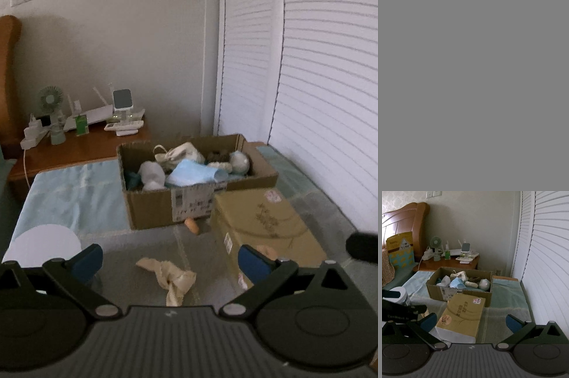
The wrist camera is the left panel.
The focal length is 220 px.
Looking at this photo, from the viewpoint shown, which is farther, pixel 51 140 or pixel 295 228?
pixel 51 140

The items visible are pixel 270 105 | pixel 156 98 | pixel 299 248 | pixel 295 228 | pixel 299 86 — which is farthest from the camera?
pixel 156 98

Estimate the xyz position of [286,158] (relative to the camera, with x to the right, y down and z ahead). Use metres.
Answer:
(0.248, -0.077, 0.507)

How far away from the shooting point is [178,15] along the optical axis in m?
0.693

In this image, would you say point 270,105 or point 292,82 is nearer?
point 292,82

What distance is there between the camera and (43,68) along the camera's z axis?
0.644m

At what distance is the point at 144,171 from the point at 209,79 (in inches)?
29.48

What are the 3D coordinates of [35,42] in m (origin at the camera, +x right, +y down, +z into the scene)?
(-0.606, -0.616, 0.561)

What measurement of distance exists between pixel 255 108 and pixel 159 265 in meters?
0.601

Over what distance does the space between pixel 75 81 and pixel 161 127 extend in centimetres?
45.4

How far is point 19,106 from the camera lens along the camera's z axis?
2.060ft

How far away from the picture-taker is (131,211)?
0.855 feet

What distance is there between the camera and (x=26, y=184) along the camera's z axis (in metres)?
0.515

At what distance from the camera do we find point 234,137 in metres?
0.395

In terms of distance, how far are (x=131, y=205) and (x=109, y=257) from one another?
73 millimetres

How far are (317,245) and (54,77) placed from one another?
0.999 meters

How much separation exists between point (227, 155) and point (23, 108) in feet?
2.959

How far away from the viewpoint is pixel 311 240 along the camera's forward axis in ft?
0.686

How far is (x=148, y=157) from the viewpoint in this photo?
0.367 metres

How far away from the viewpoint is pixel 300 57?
37.0 cm

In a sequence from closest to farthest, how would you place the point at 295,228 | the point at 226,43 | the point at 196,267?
the point at 295,228, the point at 196,267, the point at 226,43

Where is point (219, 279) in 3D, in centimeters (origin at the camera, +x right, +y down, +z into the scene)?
(3.7, 10.4, 23.3)

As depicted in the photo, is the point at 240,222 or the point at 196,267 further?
the point at 196,267
